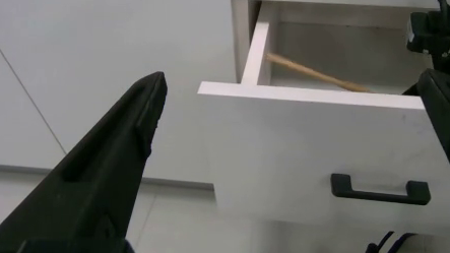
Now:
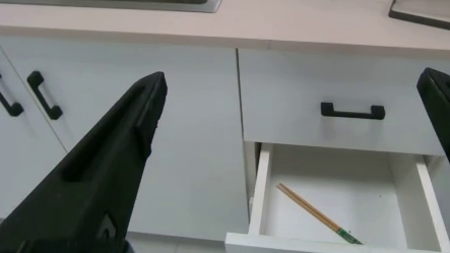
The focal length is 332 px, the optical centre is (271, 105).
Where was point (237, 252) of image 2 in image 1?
[217, 116]
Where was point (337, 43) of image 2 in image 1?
out of view
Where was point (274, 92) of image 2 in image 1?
out of view
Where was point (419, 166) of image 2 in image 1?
out of view
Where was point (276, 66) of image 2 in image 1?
out of view
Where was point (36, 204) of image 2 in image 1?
on the gripper
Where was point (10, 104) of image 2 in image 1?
out of view
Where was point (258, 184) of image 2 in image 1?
[253, 51]
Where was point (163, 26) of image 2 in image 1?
out of view
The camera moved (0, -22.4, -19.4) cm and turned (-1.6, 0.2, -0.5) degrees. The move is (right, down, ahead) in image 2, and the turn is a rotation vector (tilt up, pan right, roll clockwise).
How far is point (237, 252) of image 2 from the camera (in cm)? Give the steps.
In image 1: (217, 116)
Lens distortion: small
Corrected for the turn = (217, 116) rotated by (1.6, -0.2, 0.5) degrees = (216, 106)
Shift in y = 106 − 252 = -146 px
Pixels from centre = 106 − 105 = 1 px
Depth = (focal length × move down − pixels from centre × move ahead) / shift = (332 × (-22.4) − 1 × (-19.4)) / (-146) = (-7436.8 − (-19.4)) / (-146) = -7417.4 / (-146) = 50.8 cm
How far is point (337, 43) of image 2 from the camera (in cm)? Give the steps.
In image 1: out of view, so can't triangulate
Estimated depth ≈ 45.2 cm
